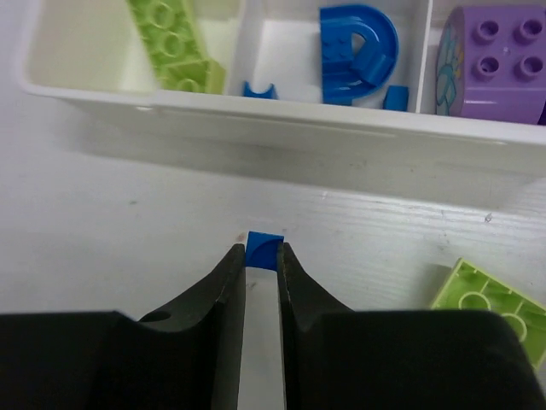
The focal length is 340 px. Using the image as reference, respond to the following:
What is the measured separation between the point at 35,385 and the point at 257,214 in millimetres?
161

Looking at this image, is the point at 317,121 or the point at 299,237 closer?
the point at 317,121

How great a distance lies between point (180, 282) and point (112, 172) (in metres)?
0.08

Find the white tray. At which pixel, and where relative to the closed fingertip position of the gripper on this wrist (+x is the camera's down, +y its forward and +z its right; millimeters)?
(256, 115), offset (-55, -16, -2)

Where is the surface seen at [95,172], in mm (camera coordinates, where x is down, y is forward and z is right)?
(-22, 210, -112)

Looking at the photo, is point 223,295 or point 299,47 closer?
point 223,295

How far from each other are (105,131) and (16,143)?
2.57 inches

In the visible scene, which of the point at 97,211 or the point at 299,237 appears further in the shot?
the point at 97,211

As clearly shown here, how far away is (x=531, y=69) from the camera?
0.14 meters

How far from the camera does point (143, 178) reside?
0.669ft

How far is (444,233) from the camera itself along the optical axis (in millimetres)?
173

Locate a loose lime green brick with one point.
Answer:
(490,303)

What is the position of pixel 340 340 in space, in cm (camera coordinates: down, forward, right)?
(1.3, 3.2, 0.6)

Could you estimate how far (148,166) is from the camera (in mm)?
204

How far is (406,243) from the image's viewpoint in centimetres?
17.5

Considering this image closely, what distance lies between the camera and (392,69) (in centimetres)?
16.9

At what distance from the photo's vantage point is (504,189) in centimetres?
17.1

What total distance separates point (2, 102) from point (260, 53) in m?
0.18

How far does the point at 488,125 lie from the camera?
0.12 metres

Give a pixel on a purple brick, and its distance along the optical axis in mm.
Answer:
(499,64), 133 mm
